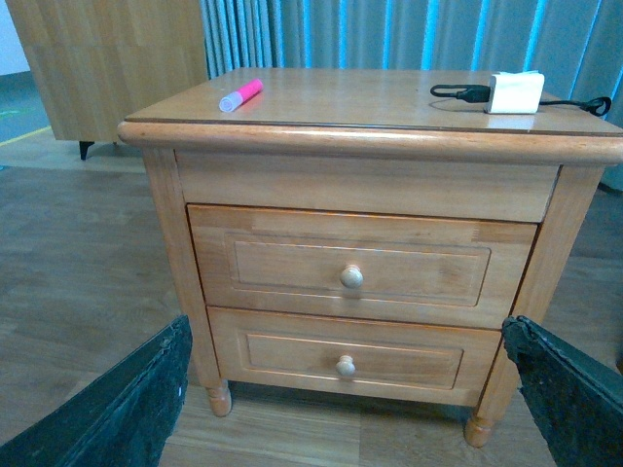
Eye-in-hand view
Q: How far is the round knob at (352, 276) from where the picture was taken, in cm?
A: Approximately 42.8 centimetres.
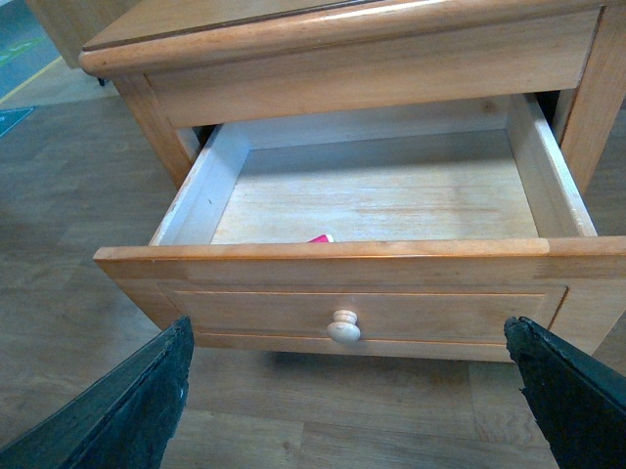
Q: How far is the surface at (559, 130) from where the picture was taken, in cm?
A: Approximately 34.9 centimetres.
